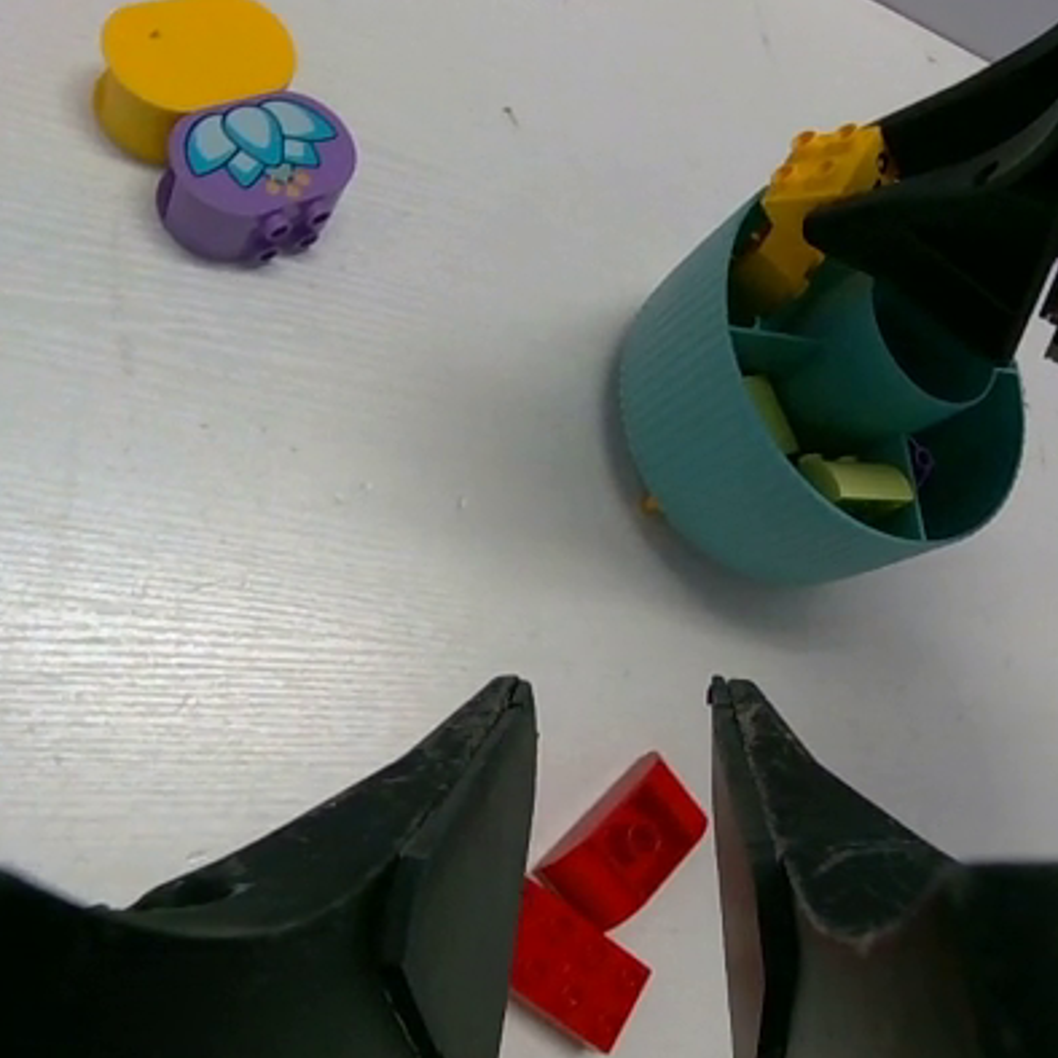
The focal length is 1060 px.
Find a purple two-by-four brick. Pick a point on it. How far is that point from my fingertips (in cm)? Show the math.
Where the fingertips would meet: at (621, 700), depth ≈ 14.9 cm
Purple two-by-four brick: at (259, 167), depth ≈ 34.3 cm
Forward = object depth − fingertip depth = 34.3 − 14.9 = 19.4 cm
Right of the fingertips ≈ -12.6 cm
Down from the fingertips ≈ -15.3 cm
Straight-line distance = √(forward² + right² + down²) = √(19.4² + (-12.6)² + (-15.3)²) = 27.7 cm
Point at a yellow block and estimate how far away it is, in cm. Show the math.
Pixel: (186, 55)
Edges: (96, 112), (266, 9)
Span in the image = √((266 − 96)² + (112 − 9)²) = 199 px
Actual span ≈ 6.7 cm
Distance from the camera = focal length × actual span / span in the image = 1060 × 6.7 / 199 = 35.7 cm
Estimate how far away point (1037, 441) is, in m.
0.583
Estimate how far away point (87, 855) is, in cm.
29.9
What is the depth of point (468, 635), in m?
0.377
